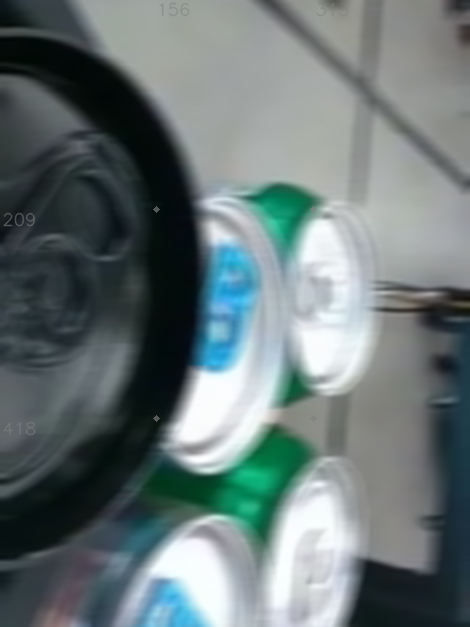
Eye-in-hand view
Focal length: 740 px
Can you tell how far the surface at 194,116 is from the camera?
About 196.7 centimeters
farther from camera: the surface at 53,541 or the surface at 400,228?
The surface at 400,228
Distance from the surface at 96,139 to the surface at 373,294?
About 15.7 centimeters
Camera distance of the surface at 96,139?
About 8.2 centimeters
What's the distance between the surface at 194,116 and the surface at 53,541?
About 196.9 centimeters
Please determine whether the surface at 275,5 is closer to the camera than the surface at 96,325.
No
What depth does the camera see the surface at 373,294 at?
About 22.8 centimeters
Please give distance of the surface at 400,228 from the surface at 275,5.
About 130.5 centimeters
